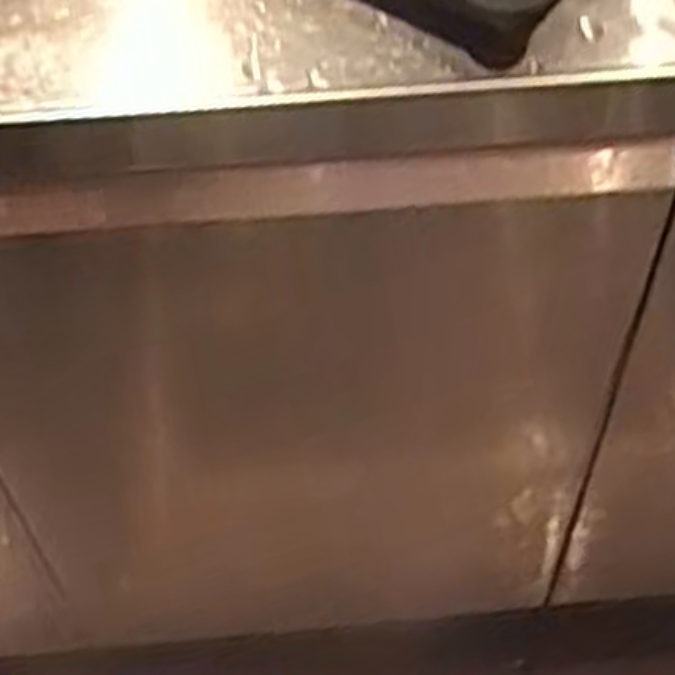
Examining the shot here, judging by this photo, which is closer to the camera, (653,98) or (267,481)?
(653,98)

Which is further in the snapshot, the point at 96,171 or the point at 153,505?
the point at 153,505

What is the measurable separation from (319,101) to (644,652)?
0.834 meters

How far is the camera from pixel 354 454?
3.829ft

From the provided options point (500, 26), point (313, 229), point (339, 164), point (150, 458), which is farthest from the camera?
point (150, 458)

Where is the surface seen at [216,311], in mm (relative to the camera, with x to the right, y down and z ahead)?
(-104, -23, 1040)

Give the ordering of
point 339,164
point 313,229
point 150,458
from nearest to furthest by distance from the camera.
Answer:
1. point 339,164
2. point 313,229
3. point 150,458

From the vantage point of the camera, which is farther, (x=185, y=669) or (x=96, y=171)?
(x=185, y=669)

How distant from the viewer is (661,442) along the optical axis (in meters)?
1.292

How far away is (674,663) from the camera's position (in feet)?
3.884

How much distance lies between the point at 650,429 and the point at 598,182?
2.392 feet

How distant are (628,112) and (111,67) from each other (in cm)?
23.7

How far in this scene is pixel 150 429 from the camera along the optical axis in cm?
109.9

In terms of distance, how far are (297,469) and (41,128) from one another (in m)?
0.690

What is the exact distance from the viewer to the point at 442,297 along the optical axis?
1.092 m

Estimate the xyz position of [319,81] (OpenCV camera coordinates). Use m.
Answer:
(-0.008, -0.112, 0.523)

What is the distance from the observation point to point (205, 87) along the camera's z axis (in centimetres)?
51.9

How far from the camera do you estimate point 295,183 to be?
582mm

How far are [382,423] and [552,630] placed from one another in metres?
0.253

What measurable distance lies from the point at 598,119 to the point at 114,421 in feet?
2.107

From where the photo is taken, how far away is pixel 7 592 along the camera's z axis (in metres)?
1.087

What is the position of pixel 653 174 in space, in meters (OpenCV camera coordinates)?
(0.162, -0.084, 0.611)

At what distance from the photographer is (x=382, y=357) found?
3.664ft
